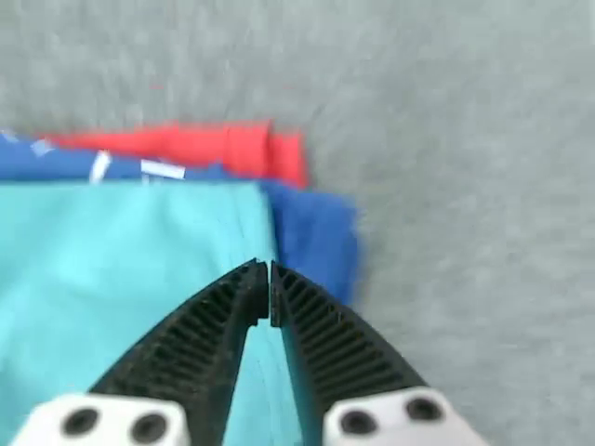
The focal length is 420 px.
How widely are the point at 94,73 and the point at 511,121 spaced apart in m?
0.26

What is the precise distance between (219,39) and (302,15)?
0.06m

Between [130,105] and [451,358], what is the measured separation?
0.23 meters

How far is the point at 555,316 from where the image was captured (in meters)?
0.27

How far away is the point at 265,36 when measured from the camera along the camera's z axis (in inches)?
10.12

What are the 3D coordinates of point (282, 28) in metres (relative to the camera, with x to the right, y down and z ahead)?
(-0.006, -0.115, 0.260)

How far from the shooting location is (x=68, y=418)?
0.07 m

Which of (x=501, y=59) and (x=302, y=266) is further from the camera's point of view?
(x=501, y=59)

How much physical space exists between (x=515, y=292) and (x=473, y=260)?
0.03m

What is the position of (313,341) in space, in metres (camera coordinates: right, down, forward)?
(0.005, 0.029, 0.099)

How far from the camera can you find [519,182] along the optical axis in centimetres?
28.1

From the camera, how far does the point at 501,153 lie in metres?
0.28

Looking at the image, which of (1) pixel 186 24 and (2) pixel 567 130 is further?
(2) pixel 567 130

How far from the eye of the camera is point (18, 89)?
22.5cm

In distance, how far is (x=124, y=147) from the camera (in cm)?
23.0

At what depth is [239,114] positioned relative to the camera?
24.8 cm

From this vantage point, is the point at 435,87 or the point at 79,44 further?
the point at 435,87

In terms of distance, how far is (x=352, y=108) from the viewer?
0.863ft

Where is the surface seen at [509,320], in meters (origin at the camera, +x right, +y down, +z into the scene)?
(0.135, 0.065, 0.264)

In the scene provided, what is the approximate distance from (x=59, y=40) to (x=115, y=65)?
32 millimetres

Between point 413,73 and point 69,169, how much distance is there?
8.38 inches
